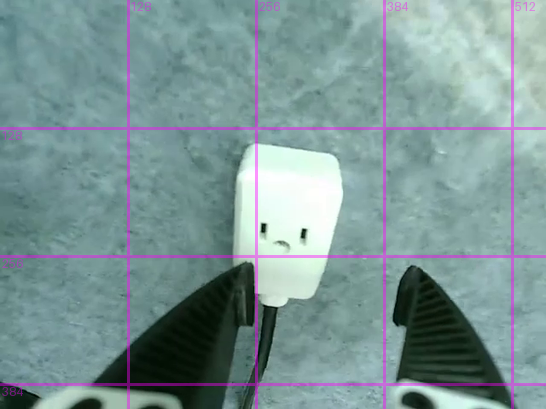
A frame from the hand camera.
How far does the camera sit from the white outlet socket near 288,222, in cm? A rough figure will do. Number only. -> 12
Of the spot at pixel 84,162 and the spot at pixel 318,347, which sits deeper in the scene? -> spot at pixel 318,347
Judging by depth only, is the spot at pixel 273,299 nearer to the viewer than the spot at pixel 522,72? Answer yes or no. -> No.
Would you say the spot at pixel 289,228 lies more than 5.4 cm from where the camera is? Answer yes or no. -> Yes.
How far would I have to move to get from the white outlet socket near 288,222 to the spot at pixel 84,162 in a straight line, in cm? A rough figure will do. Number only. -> 7
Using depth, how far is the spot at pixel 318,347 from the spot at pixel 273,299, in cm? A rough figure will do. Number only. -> 6
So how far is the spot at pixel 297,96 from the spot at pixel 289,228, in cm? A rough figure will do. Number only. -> 4
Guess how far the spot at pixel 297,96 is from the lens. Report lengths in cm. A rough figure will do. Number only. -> 11
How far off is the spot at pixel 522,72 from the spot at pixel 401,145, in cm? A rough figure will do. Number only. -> 4
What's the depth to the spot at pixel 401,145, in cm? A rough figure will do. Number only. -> 12
